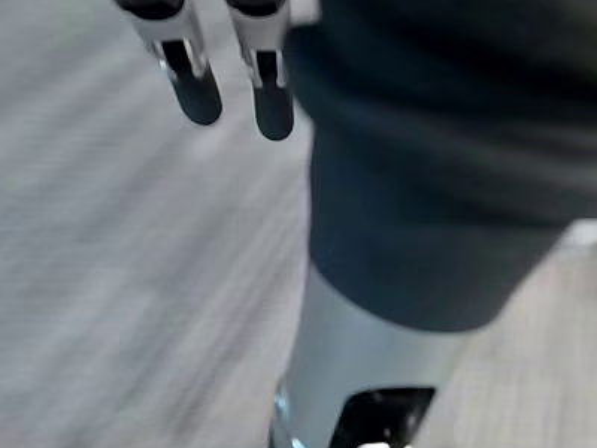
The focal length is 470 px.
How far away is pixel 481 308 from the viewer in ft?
0.544

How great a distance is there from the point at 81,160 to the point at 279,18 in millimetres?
647

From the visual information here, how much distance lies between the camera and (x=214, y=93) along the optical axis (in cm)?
16.3

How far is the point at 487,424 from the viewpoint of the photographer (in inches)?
36.18

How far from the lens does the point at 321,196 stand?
6.36 inches

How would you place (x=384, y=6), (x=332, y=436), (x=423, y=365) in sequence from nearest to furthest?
1. (x=384, y=6)
2. (x=423, y=365)
3. (x=332, y=436)

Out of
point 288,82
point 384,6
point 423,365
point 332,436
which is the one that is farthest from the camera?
point 332,436

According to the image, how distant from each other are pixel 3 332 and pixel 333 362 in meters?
0.530

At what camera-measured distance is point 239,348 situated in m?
0.710

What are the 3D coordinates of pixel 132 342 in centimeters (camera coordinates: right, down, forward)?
(-22.6, 16.3, 63.5)

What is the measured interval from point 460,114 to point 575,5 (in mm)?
33

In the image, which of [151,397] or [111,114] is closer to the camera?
[151,397]

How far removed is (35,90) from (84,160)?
0.118m

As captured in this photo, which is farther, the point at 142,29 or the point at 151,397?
the point at 151,397

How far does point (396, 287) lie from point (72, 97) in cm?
71.1

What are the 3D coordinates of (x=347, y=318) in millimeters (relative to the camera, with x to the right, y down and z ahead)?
(19, 37, 179)

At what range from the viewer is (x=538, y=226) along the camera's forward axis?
14.1 centimetres

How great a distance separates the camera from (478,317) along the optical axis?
0.556 feet

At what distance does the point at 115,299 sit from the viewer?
64.7 cm

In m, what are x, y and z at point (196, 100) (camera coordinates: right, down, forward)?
(-0.034, -0.040, 0.163)

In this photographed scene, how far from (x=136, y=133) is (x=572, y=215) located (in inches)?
28.64

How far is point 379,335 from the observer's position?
176mm

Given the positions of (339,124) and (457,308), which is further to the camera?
(457,308)
